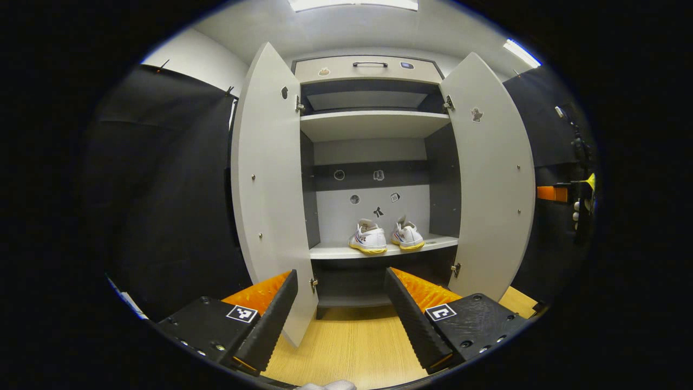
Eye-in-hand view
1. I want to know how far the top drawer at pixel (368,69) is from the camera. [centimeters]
39.8
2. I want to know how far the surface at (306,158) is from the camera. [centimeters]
58.7
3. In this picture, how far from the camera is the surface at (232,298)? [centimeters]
7.9
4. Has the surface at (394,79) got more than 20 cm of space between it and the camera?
Yes.
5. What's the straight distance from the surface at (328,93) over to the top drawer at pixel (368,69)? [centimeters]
17.9
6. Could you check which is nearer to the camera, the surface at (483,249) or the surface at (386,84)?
surface at (483,249)
